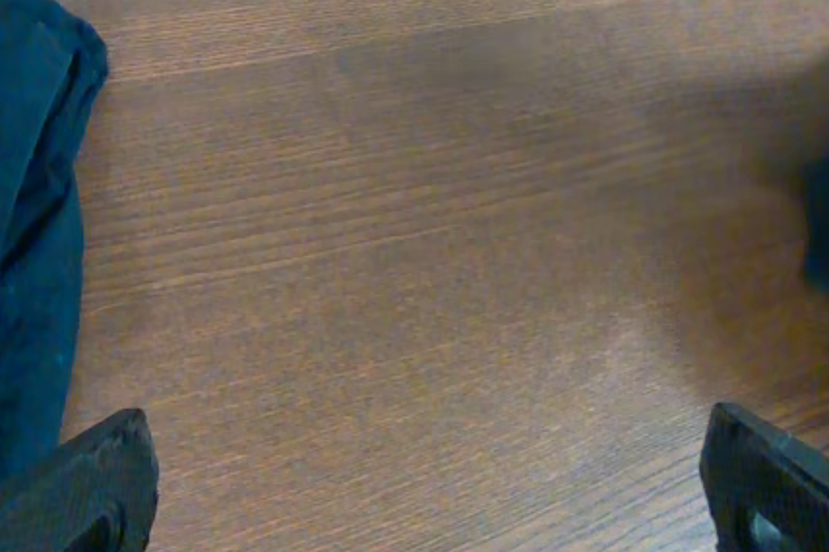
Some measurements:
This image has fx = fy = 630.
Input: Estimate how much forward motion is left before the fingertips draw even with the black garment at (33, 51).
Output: About 19 cm
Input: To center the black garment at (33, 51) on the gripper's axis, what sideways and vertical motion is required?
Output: Left: 16 cm / up: 2 cm
